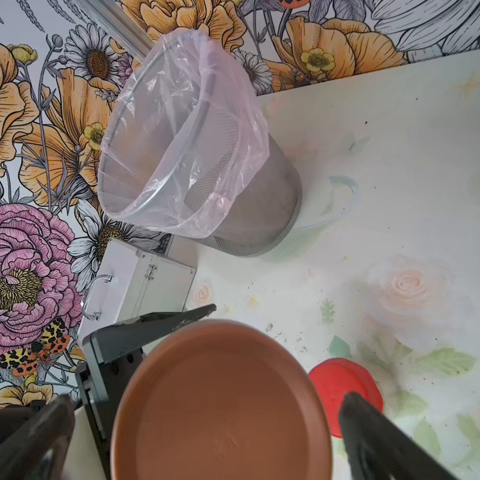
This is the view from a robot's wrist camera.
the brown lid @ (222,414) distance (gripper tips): 1 centimeter
